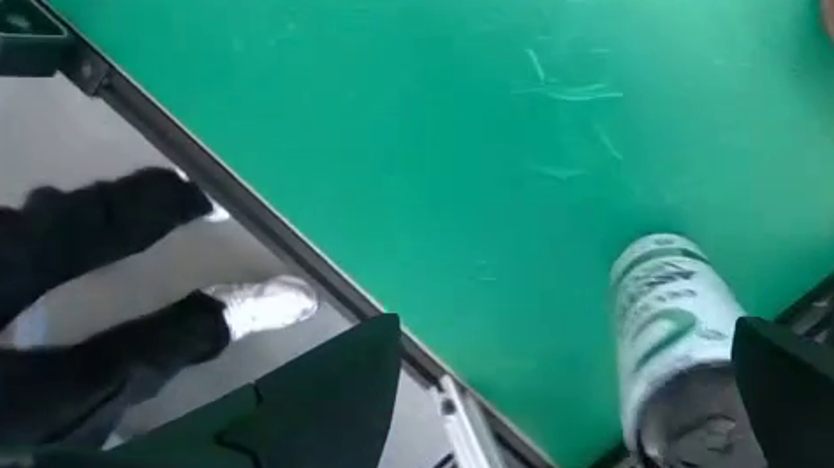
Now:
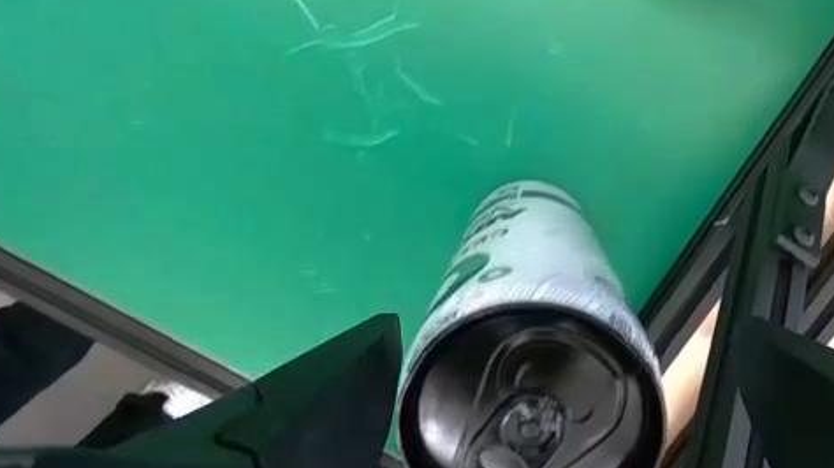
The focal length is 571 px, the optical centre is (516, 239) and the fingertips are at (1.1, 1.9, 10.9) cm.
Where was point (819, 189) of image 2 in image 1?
out of view
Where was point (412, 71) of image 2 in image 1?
[606, 128]
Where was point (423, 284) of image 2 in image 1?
[571, 292]
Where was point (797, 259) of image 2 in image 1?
out of view
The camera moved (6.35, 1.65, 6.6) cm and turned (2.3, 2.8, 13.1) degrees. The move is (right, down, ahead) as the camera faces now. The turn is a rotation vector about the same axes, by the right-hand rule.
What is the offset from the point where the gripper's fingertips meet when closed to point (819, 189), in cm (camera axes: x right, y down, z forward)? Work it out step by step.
Same point in image 1: out of view, so can't triangulate
Depth ≈ 20.6 cm
Right of the camera = (x - centre x) * depth / focal length = (819 - 516) * 20.6 / 571 = 10.9 cm
Down from the camera = (y - centre y) * depth / focal length = (189 - 239) * 20.6 / 571 = -1.8 cm
From the fingertips = (right, down, depth) - fingertips = (10.9, -1.8, 20.6) - (1.1, 1.9, 10.9) = (9.8, -3.7, 9.7) cm
Between the fingers? no
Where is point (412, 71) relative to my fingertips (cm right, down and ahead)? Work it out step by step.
Same point in image 1: (606, 128)
Lens distortion: small
With the camera's turn undone = (606, 128) rotated by (-2.3, -2.8, -13.1) degrees = (553, 138)
Parallax in x = 553 - 412 = 141 px
Pixels from centre = 553 - 516 = 37 px
Depth = (focal length * move right - pixels from centre * move ahead) / parallax = (571 * 6.35 - 37 * 6.6) / 141 = (3625.85 - 244.2) / 141 = 3381.65 / 141 = 24.0 cm
Right of the camera = (x - centre x) * depth / focal length = (412 - 516) * 24.0 / 571 = -4.4 cm
Down from the camera = (y - centre y) * depth / focal length = (71 - 239) * 24.0 / 571 = -7.1 cm
From the fingertips = (right, down, depth) - fingertips = (-4.4, -7.1, 24.0) - (1.1, 1.9, 10.9) = (-5.5, -9.0, 13.1) cm
Between the fingers? no
